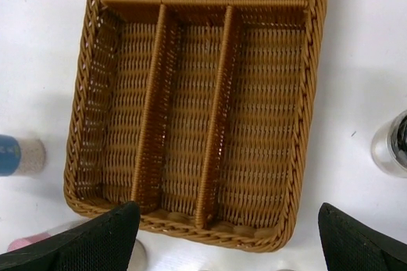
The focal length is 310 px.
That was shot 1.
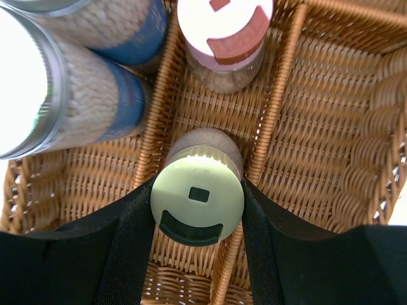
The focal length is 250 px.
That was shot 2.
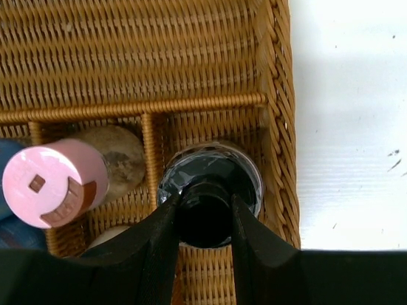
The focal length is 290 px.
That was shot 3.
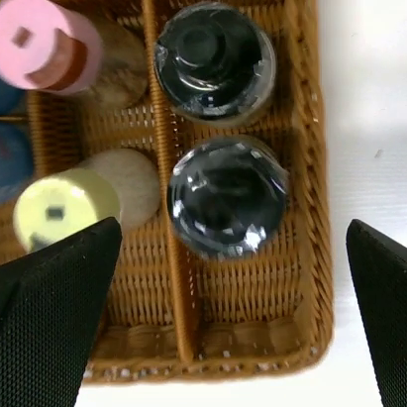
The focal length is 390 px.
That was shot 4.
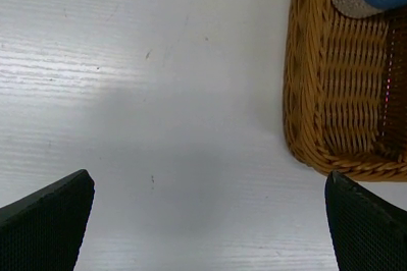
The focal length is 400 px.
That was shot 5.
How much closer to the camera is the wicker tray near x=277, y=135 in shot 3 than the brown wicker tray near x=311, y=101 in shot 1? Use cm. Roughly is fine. 11 centimetres.
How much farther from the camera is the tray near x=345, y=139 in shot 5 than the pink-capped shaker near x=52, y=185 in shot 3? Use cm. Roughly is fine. 21 centimetres.
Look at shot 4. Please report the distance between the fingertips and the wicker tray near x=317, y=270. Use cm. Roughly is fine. About 13 centimetres.
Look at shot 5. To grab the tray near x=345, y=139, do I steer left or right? Right.
